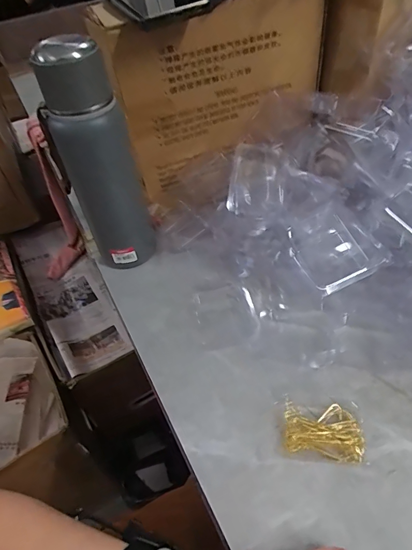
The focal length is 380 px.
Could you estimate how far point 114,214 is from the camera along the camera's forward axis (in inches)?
20.28

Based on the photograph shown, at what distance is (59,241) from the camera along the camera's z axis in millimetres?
1145

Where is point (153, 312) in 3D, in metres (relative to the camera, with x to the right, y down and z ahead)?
(-0.067, 0.047, 0.485)

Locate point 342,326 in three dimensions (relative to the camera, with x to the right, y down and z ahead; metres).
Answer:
(0.161, 0.060, 0.449)

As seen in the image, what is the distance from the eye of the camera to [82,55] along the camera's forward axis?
14.27 inches

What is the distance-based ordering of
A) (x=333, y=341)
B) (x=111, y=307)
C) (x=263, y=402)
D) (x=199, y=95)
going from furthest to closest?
(x=111, y=307) > (x=199, y=95) > (x=333, y=341) > (x=263, y=402)

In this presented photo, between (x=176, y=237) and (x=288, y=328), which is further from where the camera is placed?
(x=176, y=237)

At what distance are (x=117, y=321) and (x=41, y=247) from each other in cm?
37.6

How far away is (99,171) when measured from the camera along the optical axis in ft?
1.51

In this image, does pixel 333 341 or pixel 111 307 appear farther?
pixel 111 307

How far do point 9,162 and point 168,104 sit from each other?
0.68 meters

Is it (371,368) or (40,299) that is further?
(40,299)

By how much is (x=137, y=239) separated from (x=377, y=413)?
36.5cm

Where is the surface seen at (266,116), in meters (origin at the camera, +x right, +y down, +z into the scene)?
(0.087, -0.228, 0.547)

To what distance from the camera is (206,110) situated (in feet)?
1.71

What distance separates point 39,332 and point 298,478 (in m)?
0.75

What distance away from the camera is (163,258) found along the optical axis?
1.804 feet

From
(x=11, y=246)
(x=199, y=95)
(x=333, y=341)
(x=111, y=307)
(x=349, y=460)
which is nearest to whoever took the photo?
(x=349, y=460)

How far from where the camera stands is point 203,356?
444 millimetres

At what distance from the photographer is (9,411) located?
3.201 feet

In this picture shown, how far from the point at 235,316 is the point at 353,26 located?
0.39 meters

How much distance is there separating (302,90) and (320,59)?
0.04 metres

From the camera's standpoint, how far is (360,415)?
1.226ft
